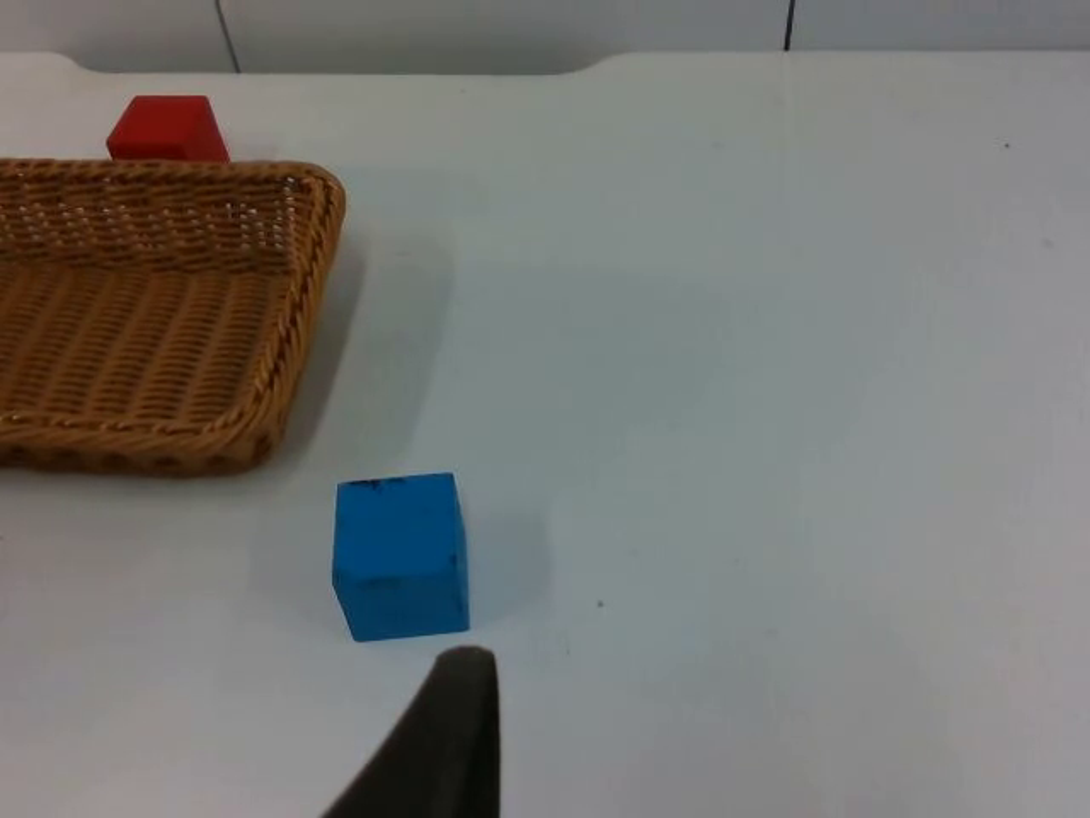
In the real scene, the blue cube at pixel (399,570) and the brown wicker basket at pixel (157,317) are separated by 25 centimetres, point to point.
